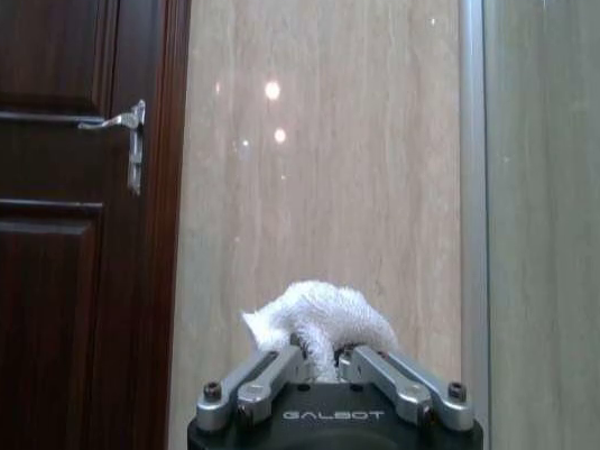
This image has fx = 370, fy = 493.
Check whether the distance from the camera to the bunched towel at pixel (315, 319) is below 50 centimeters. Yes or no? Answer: yes
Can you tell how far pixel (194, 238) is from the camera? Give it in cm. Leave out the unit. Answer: 64.1
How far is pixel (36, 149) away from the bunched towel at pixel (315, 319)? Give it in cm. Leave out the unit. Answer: 78.9
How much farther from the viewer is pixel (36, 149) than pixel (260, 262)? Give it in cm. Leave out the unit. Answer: 10.7
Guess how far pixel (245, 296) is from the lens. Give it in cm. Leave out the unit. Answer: 63.4
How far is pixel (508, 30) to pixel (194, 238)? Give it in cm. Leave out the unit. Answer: 63.4
